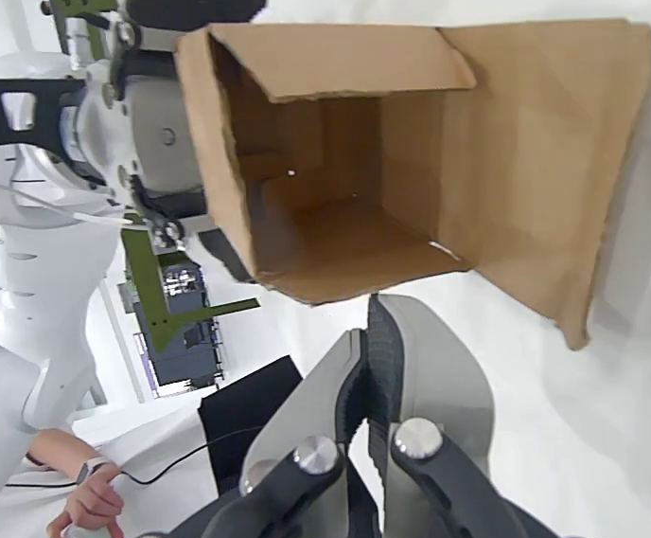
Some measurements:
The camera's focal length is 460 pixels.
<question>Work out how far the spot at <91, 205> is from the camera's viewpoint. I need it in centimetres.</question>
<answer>35.1 centimetres</answer>
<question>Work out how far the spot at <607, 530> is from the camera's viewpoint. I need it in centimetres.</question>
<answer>12.5 centimetres</answer>
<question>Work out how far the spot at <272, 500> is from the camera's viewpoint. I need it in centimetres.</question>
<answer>7.4 centimetres</answer>
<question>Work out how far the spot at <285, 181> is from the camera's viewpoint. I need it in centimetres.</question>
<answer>22.3 centimetres</answer>
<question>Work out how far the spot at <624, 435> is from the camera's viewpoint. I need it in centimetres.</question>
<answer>11.4 centimetres</answer>
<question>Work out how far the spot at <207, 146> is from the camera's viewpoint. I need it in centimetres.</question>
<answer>17.1 centimetres</answer>
